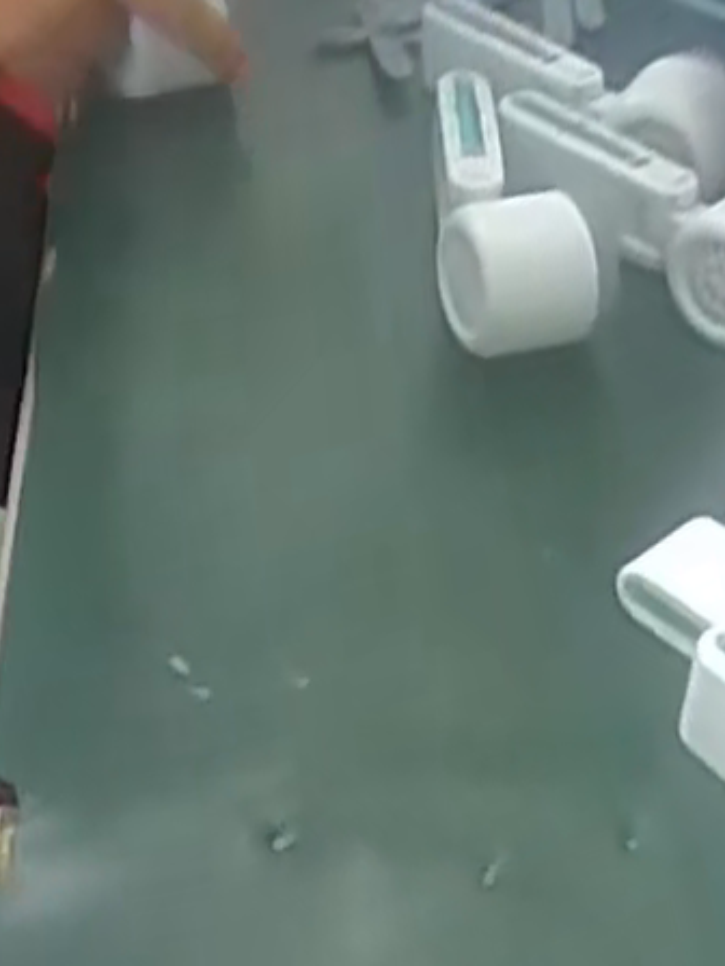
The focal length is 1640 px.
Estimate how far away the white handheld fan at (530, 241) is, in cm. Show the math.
Endpoints: (475, 72), (490, 357)
Physical size ≈ 11.6 cm
Size in pixels = √((490 - 475)² + (357 - 72)²) = 285 px
Depth = focal length · physical size / size in pixels = 1640 · 11.6 / 285 = 66.8 cm
